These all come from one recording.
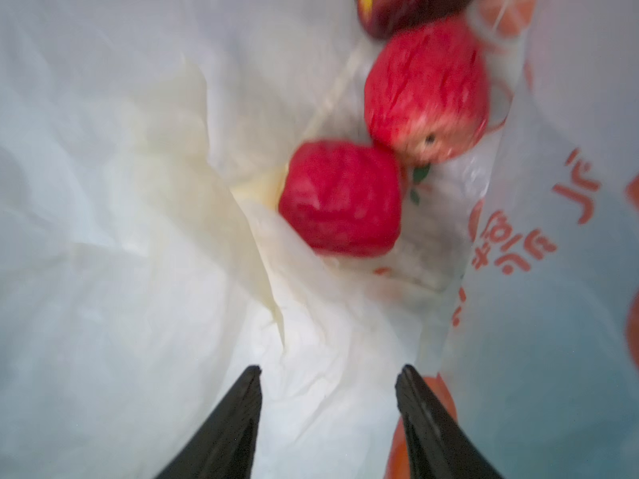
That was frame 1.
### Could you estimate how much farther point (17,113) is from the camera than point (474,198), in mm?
58 mm.

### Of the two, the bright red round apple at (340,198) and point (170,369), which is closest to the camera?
The bright red round apple at (340,198).

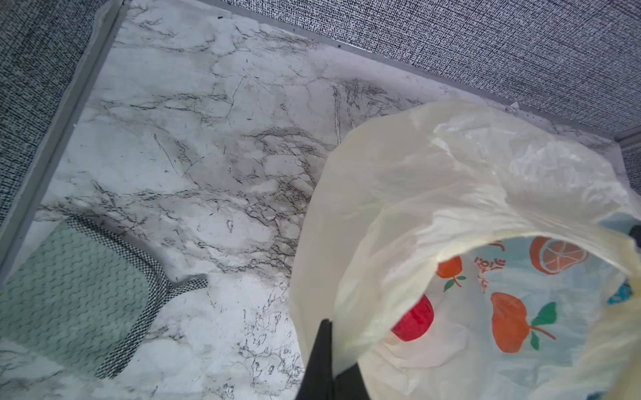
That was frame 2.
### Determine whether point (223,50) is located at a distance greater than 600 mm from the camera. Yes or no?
No.

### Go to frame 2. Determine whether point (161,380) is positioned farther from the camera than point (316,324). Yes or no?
Yes.

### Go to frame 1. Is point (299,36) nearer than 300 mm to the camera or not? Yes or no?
Yes.

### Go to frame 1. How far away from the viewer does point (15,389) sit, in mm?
246 mm.

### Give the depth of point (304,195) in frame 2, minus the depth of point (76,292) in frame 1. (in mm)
102 mm.

